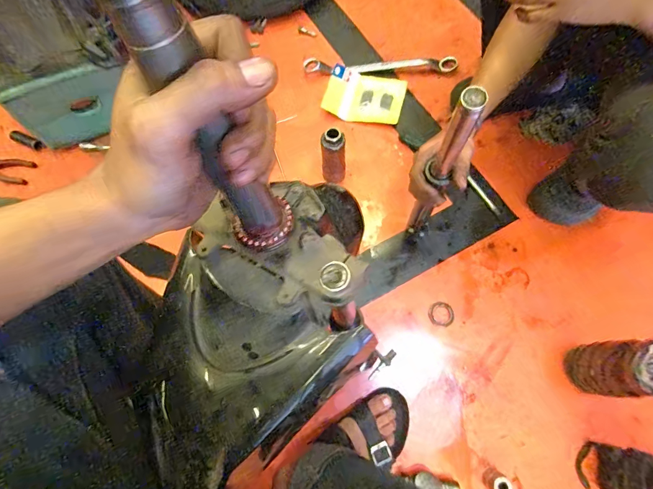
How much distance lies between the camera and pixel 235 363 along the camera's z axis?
12.49 inches

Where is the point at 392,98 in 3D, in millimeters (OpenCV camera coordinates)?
(174, -385, 923)

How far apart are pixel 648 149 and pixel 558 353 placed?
0.43 meters

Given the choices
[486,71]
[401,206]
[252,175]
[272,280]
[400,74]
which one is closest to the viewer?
[252,175]

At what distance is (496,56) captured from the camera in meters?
0.54

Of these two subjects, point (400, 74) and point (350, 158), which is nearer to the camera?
point (350, 158)

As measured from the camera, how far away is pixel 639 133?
0.68 m

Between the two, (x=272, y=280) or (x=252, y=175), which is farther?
(x=272, y=280)

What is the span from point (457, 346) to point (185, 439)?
52.7 cm

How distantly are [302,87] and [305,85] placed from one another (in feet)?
0.04

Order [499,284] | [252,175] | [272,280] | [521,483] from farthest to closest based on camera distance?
[499,284] > [521,483] > [272,280] > [252,175]

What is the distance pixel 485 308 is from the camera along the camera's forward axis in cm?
72.7

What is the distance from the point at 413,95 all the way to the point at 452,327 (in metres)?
0.64

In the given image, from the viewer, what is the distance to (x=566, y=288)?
738mm

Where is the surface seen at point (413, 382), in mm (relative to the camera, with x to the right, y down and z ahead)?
(169, 267, 677)

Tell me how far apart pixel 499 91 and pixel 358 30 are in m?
0.70

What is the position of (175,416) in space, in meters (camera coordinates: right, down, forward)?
(-0.155, 0.177, 0.361)

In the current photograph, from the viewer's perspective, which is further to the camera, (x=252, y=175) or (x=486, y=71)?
(x=486, y=71)

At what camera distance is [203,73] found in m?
0.14

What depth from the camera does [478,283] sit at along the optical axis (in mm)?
743

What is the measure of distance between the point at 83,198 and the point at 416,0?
4.026 ft

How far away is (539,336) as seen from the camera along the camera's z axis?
0.71 meters

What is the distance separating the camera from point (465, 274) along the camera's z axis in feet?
2.46
